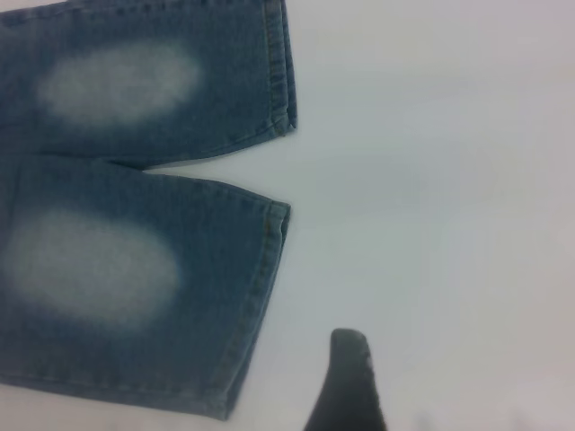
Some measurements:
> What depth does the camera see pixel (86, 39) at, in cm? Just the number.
60.3
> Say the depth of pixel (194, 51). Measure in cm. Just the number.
58.0
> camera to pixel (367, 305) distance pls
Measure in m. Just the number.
0.460
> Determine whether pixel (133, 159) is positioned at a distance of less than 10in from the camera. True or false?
False.
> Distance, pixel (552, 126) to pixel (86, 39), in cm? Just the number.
48.1
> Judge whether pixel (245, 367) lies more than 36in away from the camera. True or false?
False.
